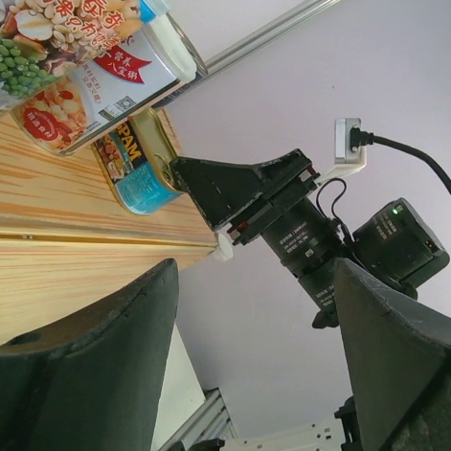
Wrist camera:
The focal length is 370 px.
- how much to nudge the hand left or right for the white-lidded can located at (109, 89)
Use cm. Answer in JSON. Use signs: + is right.
- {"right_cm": -10.0}
- Determine whether the blue can located at (135, 153) or the tall can located at (18, 41) is closer to the gripper's fingertip. Answer in JSON.
- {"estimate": "tall can"}
- How far does the hand need to go straight ahead to be even with the white-lidded can located at (109, 89) (cm)? Answer in JSON.
- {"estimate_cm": 15.0}
